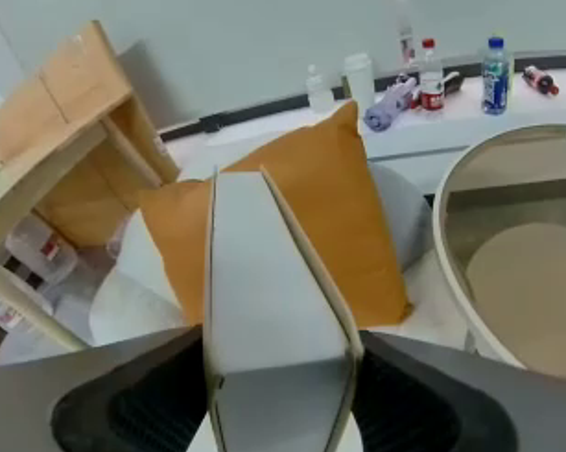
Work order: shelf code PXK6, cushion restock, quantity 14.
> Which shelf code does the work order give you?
The work order gives shelf code PXK6.
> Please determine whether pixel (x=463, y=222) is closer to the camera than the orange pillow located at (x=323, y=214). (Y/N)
N
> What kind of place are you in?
An indoor room with furniture
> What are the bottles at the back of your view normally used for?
Holding drinks
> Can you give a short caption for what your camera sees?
Gripper holding a pale box-shaped object
